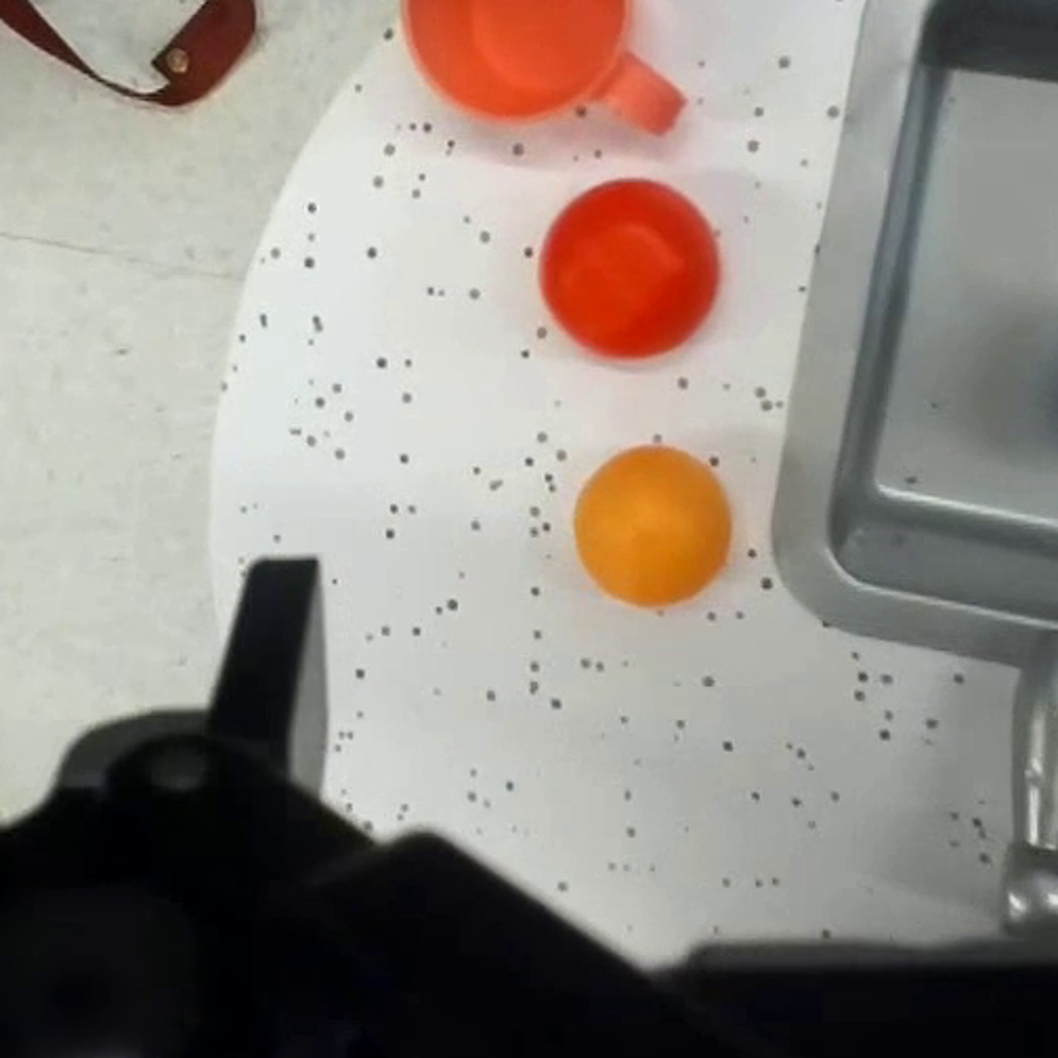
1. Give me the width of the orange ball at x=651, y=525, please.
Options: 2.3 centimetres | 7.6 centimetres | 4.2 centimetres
4.2 centimetres
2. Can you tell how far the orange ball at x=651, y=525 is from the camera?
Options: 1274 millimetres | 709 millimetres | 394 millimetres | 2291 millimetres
394 millimetres
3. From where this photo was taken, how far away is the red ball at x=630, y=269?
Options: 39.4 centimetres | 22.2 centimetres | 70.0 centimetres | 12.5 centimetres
39.4 centimetres
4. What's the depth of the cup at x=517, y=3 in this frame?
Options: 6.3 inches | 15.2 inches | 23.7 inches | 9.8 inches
15.2 inches
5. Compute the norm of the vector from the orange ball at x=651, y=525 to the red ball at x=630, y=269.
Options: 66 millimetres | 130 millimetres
66 millimetres
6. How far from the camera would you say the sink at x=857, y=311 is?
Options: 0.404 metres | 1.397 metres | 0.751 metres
0.404 metres
